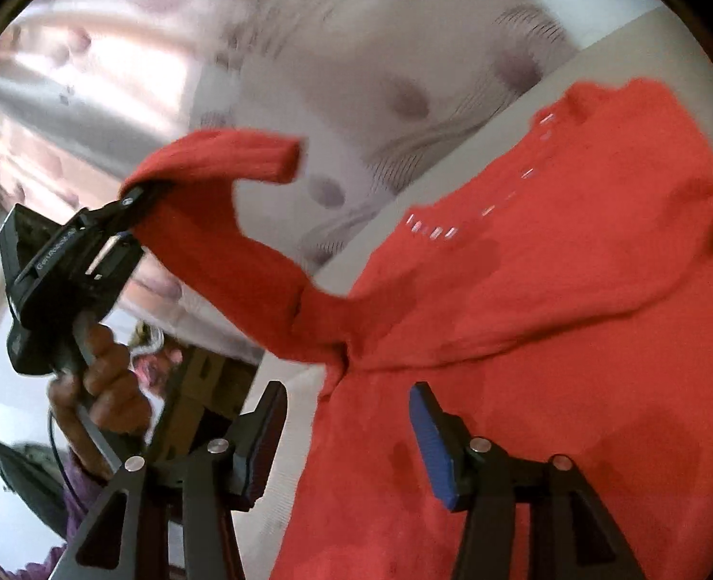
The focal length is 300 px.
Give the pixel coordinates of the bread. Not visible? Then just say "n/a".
n/a
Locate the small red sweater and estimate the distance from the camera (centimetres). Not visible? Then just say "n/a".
(515,332), 14.8 cm
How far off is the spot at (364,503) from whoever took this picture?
16.6 cm.
